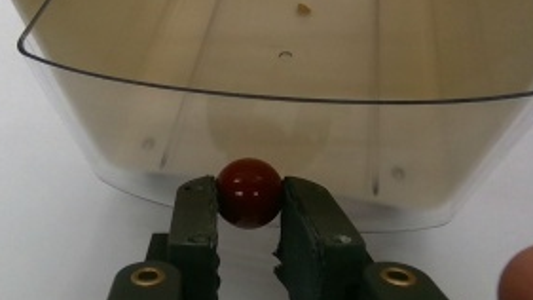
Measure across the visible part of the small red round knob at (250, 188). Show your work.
Physical size: about 1.7 cm
Edges: (250, 158), (250, 228)
Size in the image = 228 - 158 = 70 px
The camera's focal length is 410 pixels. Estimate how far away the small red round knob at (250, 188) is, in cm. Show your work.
Distance from the camera = focal length * physical size / size in the image = 410 * 1.7 / 70 = 10.0 cm
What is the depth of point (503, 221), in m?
0.15
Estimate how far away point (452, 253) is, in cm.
14.4
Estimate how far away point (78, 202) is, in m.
0.17
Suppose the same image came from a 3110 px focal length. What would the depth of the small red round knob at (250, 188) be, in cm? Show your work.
Distance from the camera = focal length * physical size / size in the image = 3110 * 1.7 / 70 = 75.5 cm
